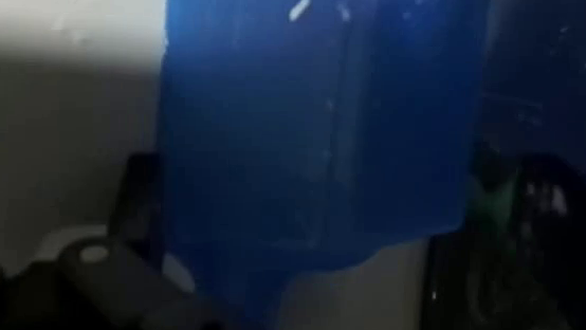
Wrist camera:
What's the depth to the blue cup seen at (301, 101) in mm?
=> 152 millimeters
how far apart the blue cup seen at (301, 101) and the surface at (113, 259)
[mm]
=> 53 millimeters
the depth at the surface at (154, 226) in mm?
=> 147 millimeters
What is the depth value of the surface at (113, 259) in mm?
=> 116 millimeters
